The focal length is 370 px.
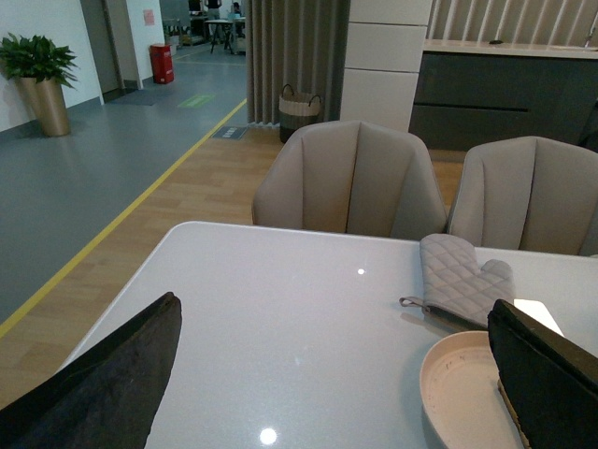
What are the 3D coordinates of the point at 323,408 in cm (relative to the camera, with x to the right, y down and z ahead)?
(3.1, 21.7, 45.3)

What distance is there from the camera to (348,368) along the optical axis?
1.655ft

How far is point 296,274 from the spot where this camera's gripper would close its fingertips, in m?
0.58

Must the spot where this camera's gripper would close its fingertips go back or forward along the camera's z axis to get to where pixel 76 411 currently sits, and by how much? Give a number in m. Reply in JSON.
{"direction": "back", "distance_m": 0.040}

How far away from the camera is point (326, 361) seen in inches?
20.19

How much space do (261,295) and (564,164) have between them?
74.9cm

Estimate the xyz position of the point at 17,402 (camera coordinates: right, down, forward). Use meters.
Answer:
(-0.048, 0.029, 0.063)

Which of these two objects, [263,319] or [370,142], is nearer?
[263,319]

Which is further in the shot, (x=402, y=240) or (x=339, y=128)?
(x=339, y=128)

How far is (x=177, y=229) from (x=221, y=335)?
0.34 meters

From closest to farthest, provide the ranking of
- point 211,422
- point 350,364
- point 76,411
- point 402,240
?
point 76,411 → point 211,422 → point 350,364 → point 402,240

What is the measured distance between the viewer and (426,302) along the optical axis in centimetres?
57.1

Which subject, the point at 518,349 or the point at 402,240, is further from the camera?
the point at 402,240

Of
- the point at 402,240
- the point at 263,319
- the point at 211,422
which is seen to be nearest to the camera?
the point at 211,422

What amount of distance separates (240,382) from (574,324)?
20.56 inches

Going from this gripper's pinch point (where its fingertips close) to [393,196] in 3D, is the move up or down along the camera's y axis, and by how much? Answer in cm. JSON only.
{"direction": "up", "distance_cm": 10.0}

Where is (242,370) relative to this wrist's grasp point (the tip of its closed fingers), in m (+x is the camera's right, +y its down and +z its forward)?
(-0.084, 0.166, 0.392)

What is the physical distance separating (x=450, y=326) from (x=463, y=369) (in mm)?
80

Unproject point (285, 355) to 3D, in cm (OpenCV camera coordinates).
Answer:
(-1.8, 17.6, 51.9)

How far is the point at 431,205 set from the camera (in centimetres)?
83.6

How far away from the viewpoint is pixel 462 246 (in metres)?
0.70

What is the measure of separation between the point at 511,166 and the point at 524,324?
2.946ft

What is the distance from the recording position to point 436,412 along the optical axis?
44.0cm

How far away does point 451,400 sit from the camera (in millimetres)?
457

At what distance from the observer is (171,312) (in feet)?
0.31

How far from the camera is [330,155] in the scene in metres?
0.92

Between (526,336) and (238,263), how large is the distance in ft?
2.12
